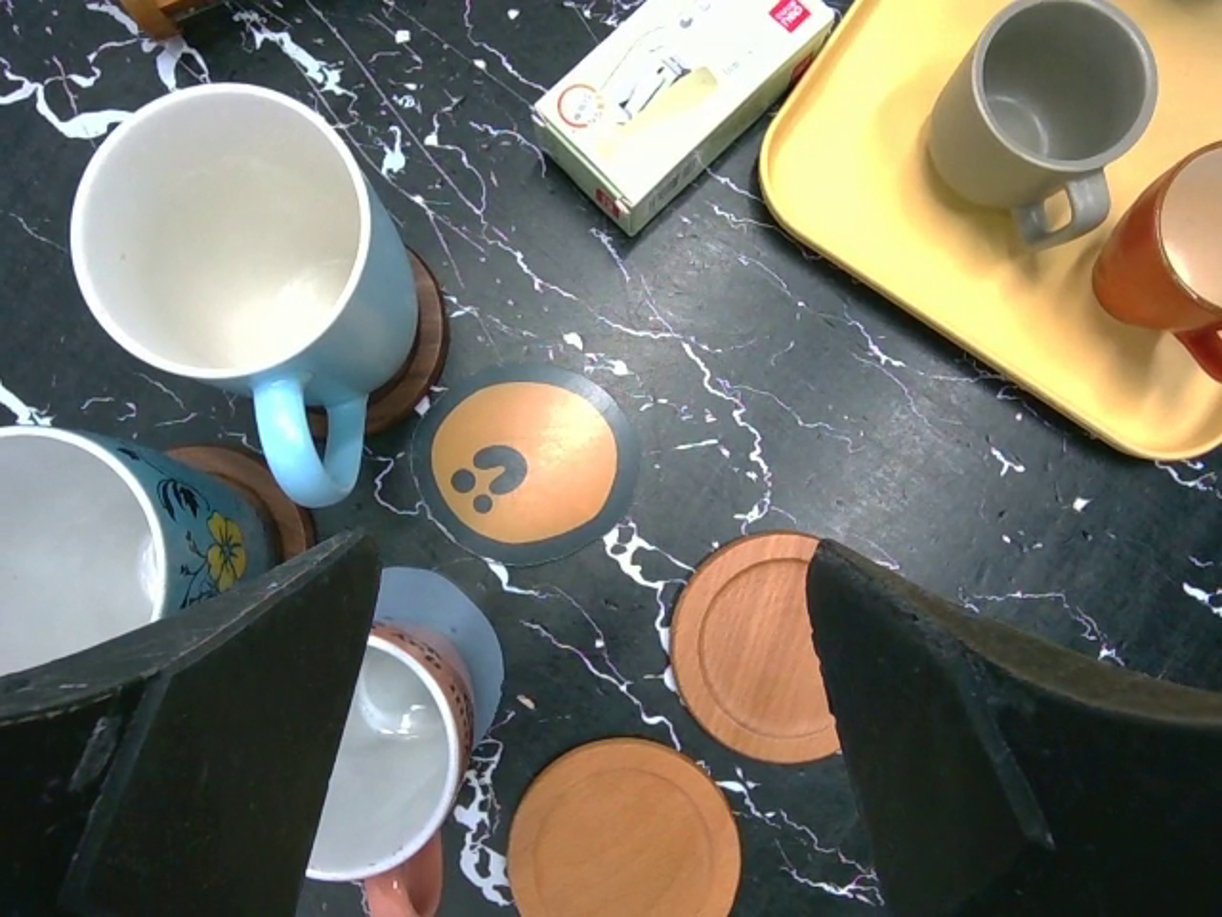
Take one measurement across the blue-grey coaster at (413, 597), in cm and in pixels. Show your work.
True span: about 6.9 cm
Edge pixels: (390, 567), (499, 702)
Span in pixels = sqrt((499 - 390)^2 + (702 - 567)^2) = 174 px
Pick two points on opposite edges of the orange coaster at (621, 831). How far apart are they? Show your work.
True span: about 8.6 cm
Edge pixels: (512, 827), (736, 827)
Span in pixels = 736 - 512 = 224 px
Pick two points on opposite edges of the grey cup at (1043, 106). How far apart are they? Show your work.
True span: about 6.3 cm
Edge pixels: (969, 54), (1116, 157)
Span in pixels = sqrt((1116 - 969)^2 + (157 - 54)^2) = 179 px
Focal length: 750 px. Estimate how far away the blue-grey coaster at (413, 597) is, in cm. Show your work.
Depth = focal length * true span / span in pixels = 750 * 6.9 / 174 = 29.7 cm
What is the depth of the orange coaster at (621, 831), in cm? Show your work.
Depth = focal length * true span / span in pixels = 750 * 8.6 / 224 = 28.8 cm
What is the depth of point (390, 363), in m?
0.262
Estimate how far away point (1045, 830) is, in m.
0.070
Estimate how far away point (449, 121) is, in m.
0.317
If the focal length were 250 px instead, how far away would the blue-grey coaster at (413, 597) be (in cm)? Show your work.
Depth = focal length * true span / span in pixels = 250 * 6.9 / 174 = 9.9 cm
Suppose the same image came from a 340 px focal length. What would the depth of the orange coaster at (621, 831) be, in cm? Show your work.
Depth = focal length * true span / span in pixels = 340 * 8.6 / 224 = 13.1 cm
